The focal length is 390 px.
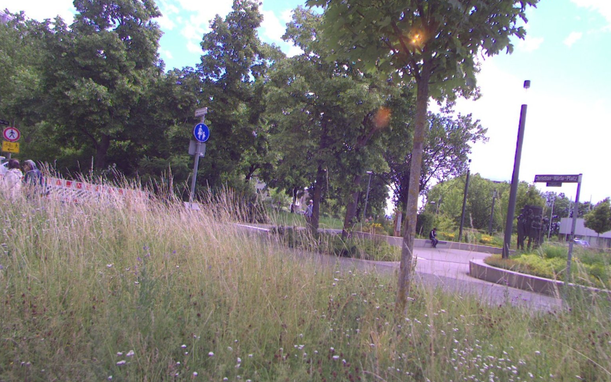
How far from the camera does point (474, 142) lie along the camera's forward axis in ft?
90.4

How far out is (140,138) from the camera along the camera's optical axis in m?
20.5

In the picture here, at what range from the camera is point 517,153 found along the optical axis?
40.8 ft

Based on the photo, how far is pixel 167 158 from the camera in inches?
839

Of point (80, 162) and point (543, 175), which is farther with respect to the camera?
point (80, 162)

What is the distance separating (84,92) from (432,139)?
20.6 m

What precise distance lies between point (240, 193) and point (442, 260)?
11.8 m

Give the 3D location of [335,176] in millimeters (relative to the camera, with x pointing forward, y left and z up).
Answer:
(19112, -1477, 656)

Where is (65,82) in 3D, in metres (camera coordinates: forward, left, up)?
(21.10, 12.31, 5.35)

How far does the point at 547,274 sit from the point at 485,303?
11.7 feet

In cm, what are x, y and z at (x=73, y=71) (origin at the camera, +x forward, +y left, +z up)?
(1963, 1106, 547)

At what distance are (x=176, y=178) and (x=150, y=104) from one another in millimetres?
3998

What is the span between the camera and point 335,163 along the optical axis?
51.5 feet

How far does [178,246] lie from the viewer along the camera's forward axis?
5409 mm

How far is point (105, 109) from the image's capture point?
18.6m

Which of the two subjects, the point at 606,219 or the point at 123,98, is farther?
the point at 606,219

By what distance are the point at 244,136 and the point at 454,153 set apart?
1629 centimetres

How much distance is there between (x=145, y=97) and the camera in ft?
67.5

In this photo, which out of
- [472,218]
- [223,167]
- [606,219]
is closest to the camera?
[223,167]

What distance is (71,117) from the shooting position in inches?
862

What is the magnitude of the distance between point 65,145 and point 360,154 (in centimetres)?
1892

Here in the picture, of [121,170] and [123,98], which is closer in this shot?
[123,98]

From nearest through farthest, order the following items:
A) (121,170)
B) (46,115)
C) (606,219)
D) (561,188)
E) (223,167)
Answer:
1. (561,188)
2. (46,115)
3. (121,170)
4. (223,167)
5. (606,219)
